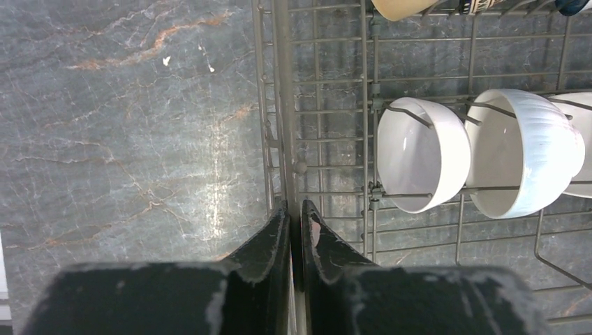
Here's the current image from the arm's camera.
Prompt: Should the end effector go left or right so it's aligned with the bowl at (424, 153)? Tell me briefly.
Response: Right, judging by the image.

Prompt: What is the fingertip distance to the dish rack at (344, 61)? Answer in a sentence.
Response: It measures 24.4 centimetres.

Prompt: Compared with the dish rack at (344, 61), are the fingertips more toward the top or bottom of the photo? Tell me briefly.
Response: The fingertips are nearer the bottom of the photo than the dish rack at (344, 61).

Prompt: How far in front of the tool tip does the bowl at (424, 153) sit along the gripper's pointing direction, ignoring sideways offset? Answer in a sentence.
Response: I'd say 11.1 centimetres.

